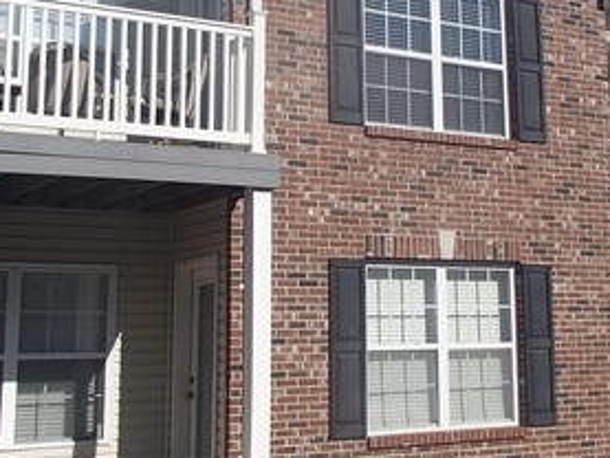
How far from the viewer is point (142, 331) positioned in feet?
41.6

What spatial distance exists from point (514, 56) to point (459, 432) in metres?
4.06

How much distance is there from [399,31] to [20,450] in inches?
216

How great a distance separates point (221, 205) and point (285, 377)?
175 cm

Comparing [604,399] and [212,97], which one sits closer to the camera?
[212,97]

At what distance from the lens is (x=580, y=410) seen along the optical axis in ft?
42.8

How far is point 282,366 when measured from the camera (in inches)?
450

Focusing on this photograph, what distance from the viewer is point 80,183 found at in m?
10.9

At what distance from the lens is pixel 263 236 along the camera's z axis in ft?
35.0

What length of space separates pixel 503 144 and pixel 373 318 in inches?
95.6

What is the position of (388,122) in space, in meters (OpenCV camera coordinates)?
(0.85, -1.09, 12.38)

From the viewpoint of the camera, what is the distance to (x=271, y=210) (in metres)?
11.4

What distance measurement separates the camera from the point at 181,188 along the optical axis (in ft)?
36.8

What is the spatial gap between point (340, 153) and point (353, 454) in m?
2.87

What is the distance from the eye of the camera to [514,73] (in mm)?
13054

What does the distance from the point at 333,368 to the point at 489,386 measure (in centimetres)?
193

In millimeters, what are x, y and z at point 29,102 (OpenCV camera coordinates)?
(-2420, -1131, 11056)

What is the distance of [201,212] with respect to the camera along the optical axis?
40.4 feet

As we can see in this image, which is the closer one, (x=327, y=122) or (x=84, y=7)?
(x=84, y=7)

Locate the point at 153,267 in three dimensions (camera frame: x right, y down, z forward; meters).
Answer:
(-1.54, 0.38, 12.81)
